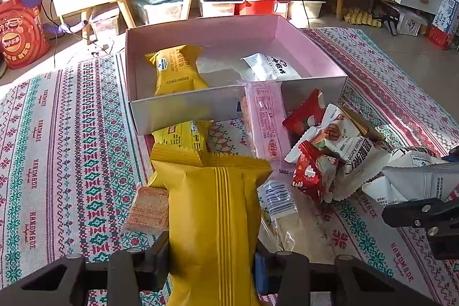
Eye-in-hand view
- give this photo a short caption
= snack packets around an open box
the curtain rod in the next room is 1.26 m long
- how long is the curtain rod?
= 1.26 m
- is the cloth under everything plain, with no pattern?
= no, it's patterned
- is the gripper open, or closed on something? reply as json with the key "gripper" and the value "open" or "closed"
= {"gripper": "closed"}
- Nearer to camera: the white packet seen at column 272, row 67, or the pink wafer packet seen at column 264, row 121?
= pink wafer packet
